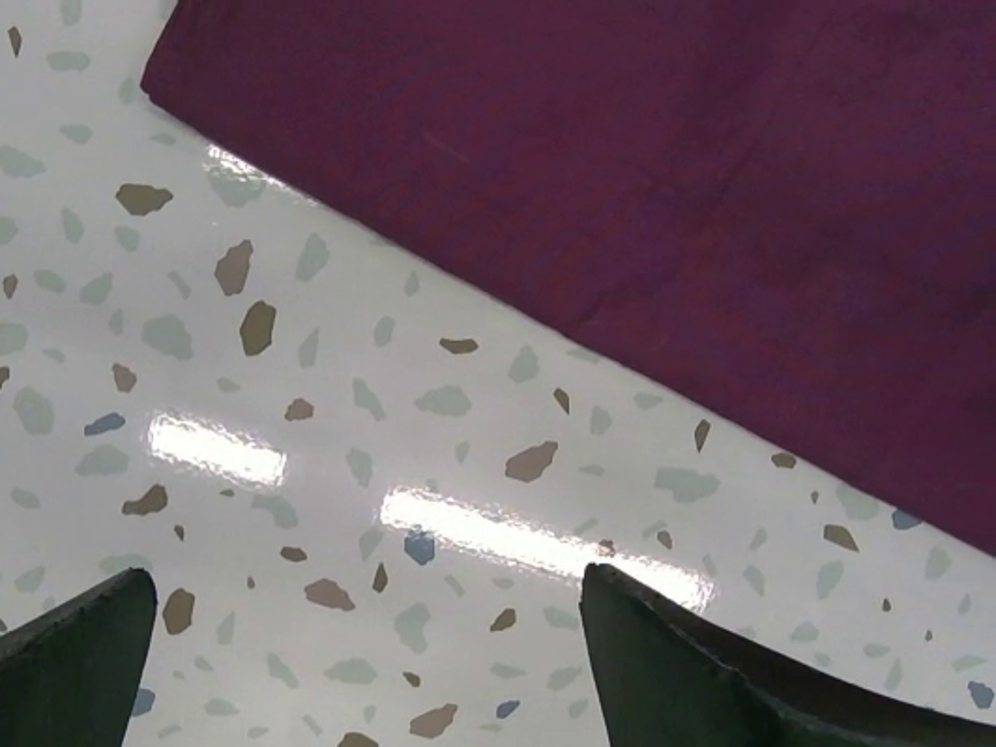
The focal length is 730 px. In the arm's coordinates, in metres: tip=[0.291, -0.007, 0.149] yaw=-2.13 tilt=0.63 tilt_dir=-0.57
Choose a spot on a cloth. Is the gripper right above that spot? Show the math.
Cloth: pixel (736, 195)
Spot straight below the gripper: (379, 444)
Gap right in the picture ≈ 0.129 m
Gap up in the picture ≈ 0.092 m
Picture right, in the arm's axes = (cos(yaw), sin(yaw)) = (cos(-2.13), sin(-2.13)) = (-0.531, -0.848)
Picture up, in the arm's axes = (-sin(yaw), cos(yaw)) = (0.848, -0.531)
Move = gap right · picture right + gap up · picture up = 0.129 · (-0.531, -0.848) + 0.092 · (0.848, -0.531) = (0.010, -0.158) m
New position = tip + move = (0.291, -0.007) + (0.010, -0.158) = (0.301, -0.165) m
Distance to move = √(0.010² + (-0.158)²) = 0.158 m
Lined up (within 0.02 m)? 0.158 ≥ 0.02, so no
